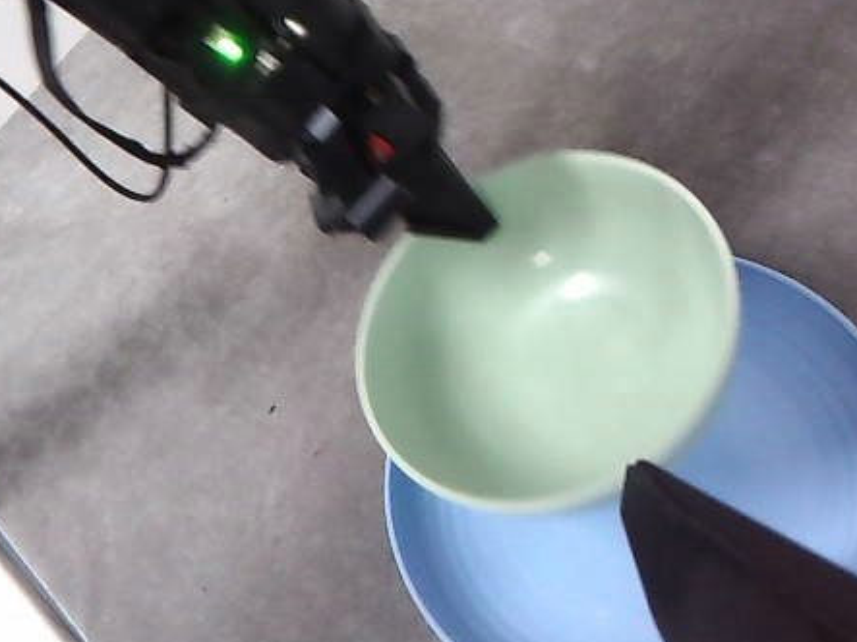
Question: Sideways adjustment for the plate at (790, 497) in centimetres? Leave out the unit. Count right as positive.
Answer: 18.0

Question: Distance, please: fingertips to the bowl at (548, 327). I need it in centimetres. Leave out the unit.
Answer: 25.1

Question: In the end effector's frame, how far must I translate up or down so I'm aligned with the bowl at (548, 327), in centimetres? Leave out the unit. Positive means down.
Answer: 7.3

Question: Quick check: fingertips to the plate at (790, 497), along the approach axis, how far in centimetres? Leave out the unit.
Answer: 16.8

